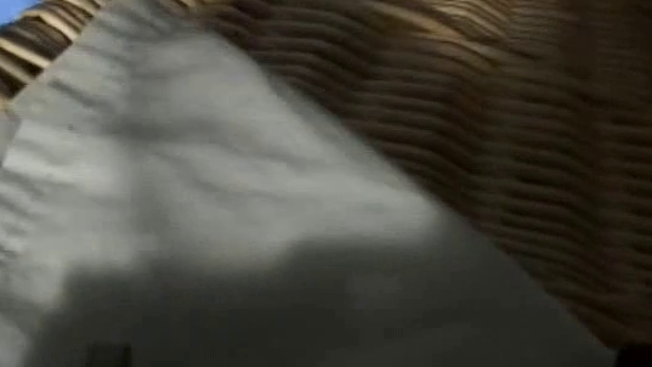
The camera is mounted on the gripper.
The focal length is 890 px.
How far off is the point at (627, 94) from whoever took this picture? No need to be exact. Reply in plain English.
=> The camera is separated from the point at (627, 94) by 0.41 m.
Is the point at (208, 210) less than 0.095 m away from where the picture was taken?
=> No
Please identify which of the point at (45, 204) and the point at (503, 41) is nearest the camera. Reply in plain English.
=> Of the point at (45, 204) and the point at (503, 41), the lower depth value goes to the point at (45, 204).
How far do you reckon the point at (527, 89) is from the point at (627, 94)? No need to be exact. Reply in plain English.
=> The straight-line distance between the point at (527, 89) and the point at (627, 94) is 0.06 m.
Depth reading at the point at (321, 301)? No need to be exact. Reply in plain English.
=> The range from the camera to the point at (321, 301) is 0.18 m.
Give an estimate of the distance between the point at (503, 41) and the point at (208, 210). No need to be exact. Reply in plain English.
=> Going straight from the point at (503, 41) to the point at (208, 210) covers 0.25 m.
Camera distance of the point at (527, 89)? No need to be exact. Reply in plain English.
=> Measured from the camera, the point at (527, 89) is 0.37 m away.
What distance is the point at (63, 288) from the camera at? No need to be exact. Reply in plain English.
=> The depth of the point at (63, 288) is 0.17 m.
